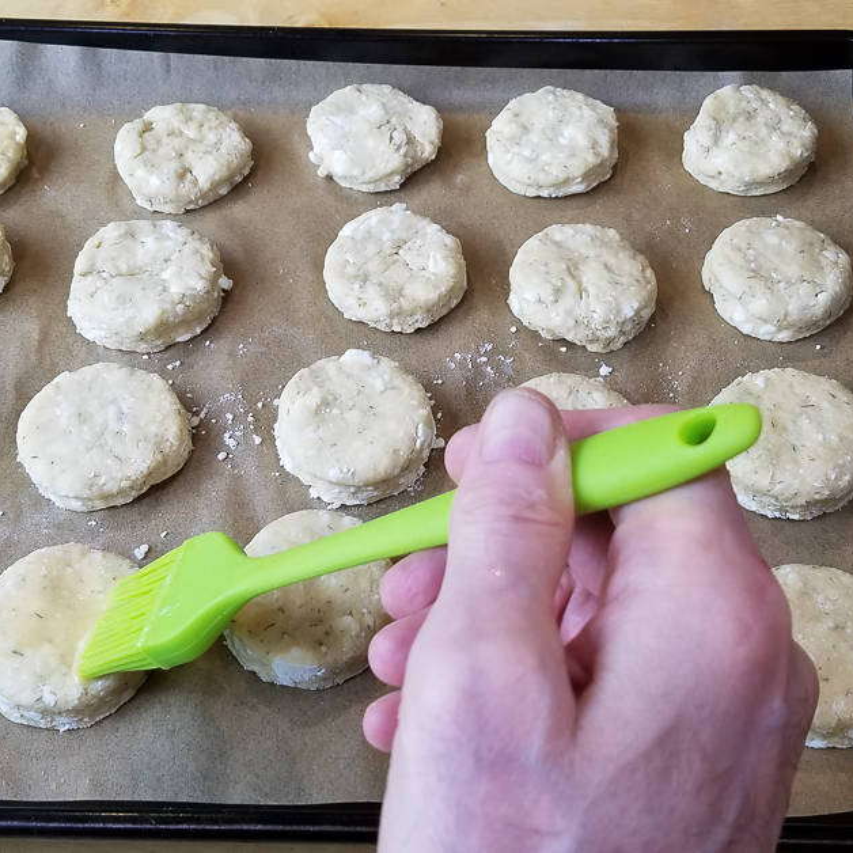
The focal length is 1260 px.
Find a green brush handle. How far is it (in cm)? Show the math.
Pixel: (592, 486)
Endpoints: (250, 575), (758, 423)
Size in the image = √((758 − 250)² + (575 − 423)²) = 530 px
Physical size ≈ 11.8 cm
Distance = focal length × physical size / size in the image = 1260 × 11.8 / 530 = 28.1 cm
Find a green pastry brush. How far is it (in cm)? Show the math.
Pixel: (230, 579)
Endpoints: (88, 639), (758, 417)
Size in the image = √((758 − 88)² + (639 − 417)²) = 706 px
Physical size ≈ 19.2 cm
Distance = focal length × physical size / size in the image = 1260 × 19.2 / 706 = 34.3 cm
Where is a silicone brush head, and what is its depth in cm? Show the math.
Pixel: (169, 609)
Endpoints: (80, 675), (243, 553)
Size in the image = √((243 − 80)² + (675 − 553)²) = 204 px
Physical size ≈ 6.1 cm
Distance = focal length × physical size / size in the image = 1260 × 6.1 / 204 = 37.7 cm
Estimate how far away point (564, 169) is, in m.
0.515
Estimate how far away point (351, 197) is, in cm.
53.3
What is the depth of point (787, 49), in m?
0.540
